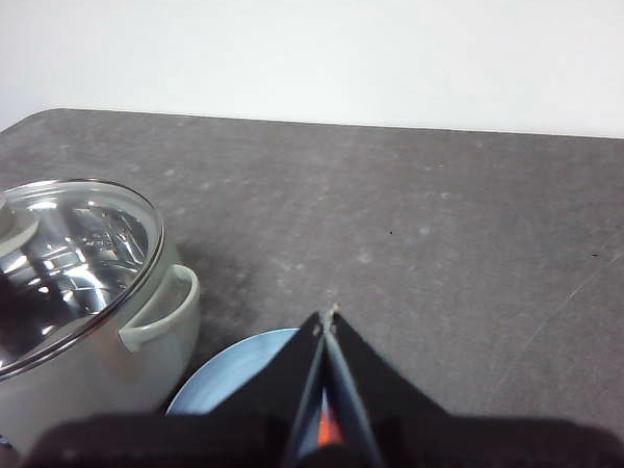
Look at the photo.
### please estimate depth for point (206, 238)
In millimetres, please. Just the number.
594

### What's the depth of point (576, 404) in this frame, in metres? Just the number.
0.378

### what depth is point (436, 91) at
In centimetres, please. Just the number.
73.6

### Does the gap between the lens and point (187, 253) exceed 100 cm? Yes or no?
no

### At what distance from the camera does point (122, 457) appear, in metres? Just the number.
0.052

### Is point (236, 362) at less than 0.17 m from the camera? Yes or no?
no

